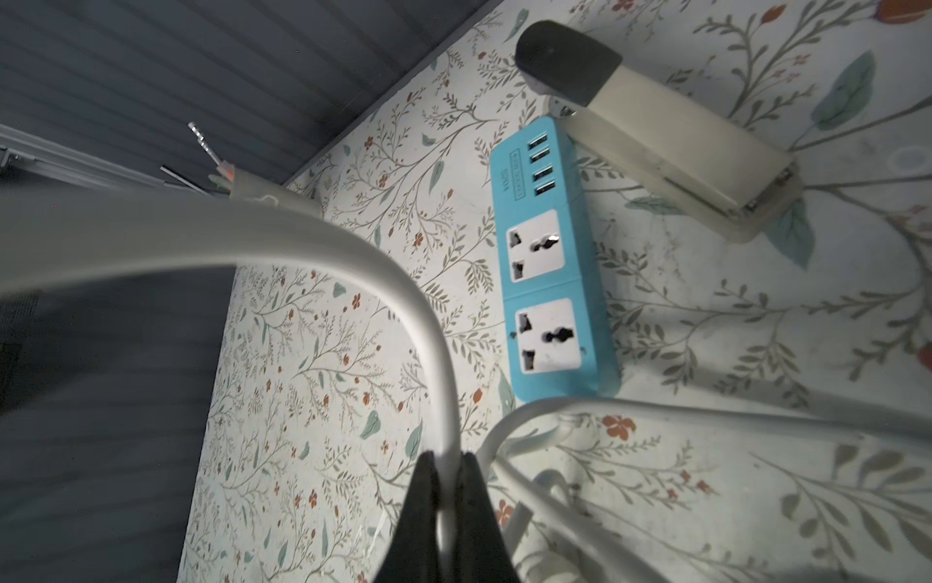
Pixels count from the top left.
- Checking: how far is the blue power strip at (549, 283) from my camera right now? [metres] Number only.
= 0.177
- How broad is the beige stapler at (660, 126)? [metres] Number only.
= 0.046
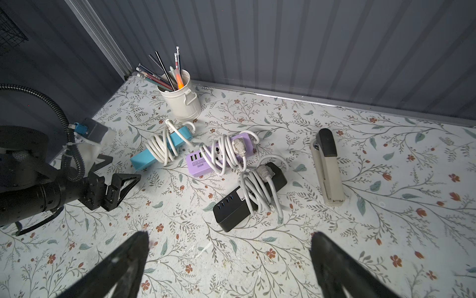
- Checking: how far is the beige stapler at (327, 167) from my camera right now? [metres] Number only.
= 0.339
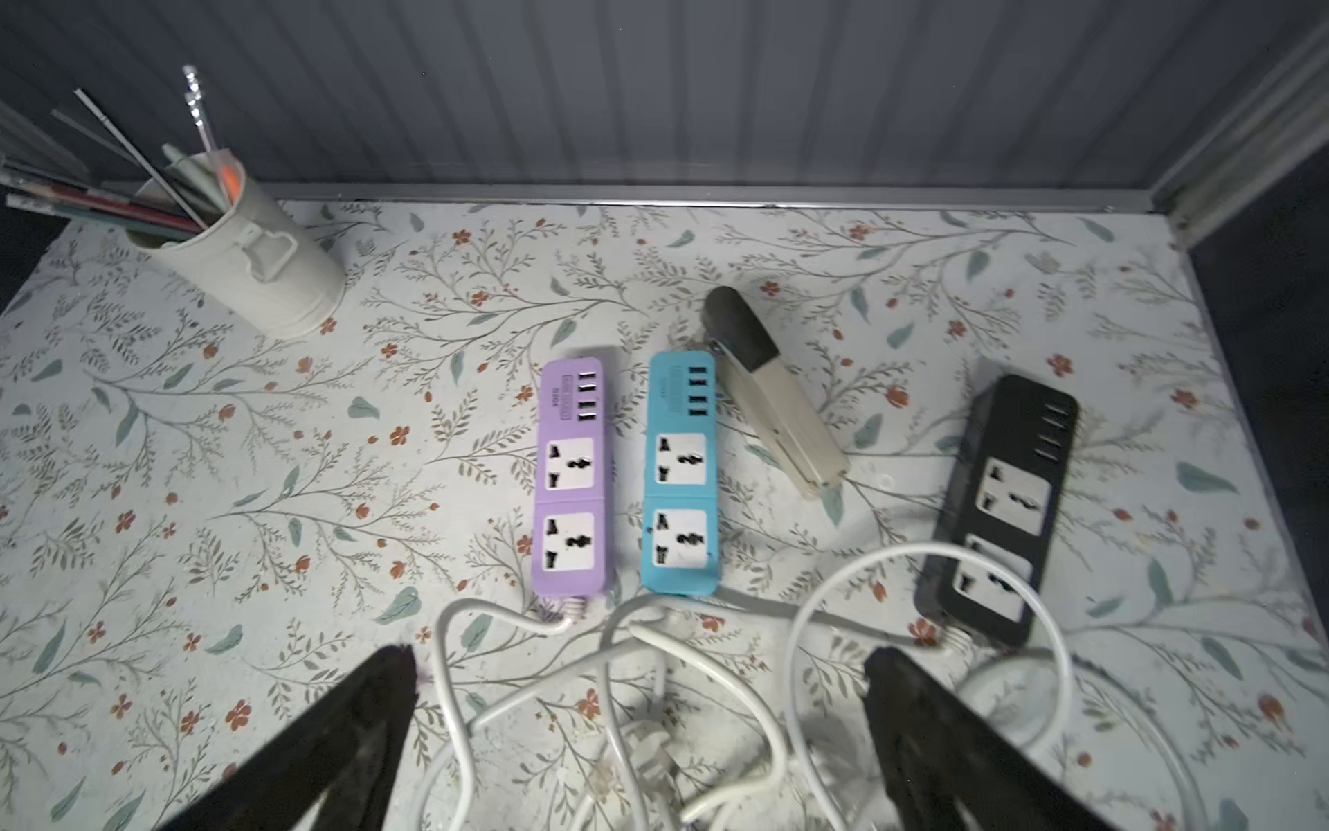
- Checking: how far is the stapler at (774, 404) from my camera right now? [metres] Number only.
= 0.308
